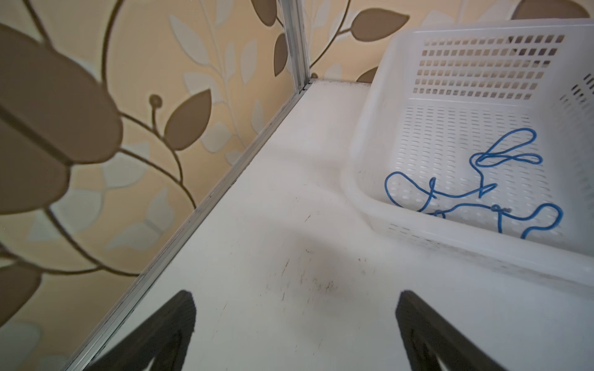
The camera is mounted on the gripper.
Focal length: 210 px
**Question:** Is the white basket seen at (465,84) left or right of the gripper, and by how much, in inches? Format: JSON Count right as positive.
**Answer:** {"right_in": 11.5}

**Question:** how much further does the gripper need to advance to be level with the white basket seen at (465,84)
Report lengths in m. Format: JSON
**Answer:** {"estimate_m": 0.331}

